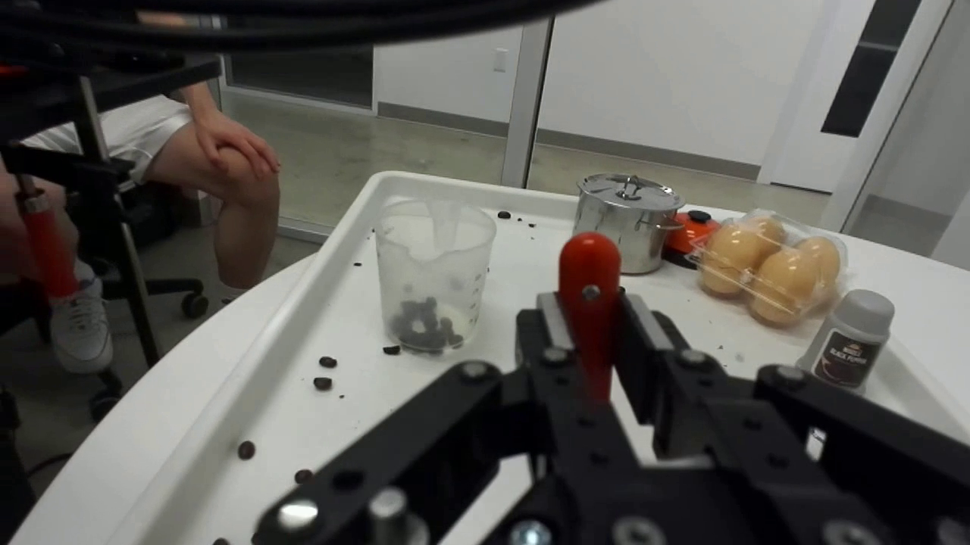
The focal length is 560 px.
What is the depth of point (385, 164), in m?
2.508
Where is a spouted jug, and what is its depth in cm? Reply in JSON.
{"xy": [436, 279], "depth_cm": 34.4}
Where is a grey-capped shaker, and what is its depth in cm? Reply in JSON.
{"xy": [852, 340], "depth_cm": 37.3}
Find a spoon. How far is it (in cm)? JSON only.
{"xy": [591, 262], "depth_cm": 16.3}
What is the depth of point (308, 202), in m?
2.093
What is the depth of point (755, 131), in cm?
283.9
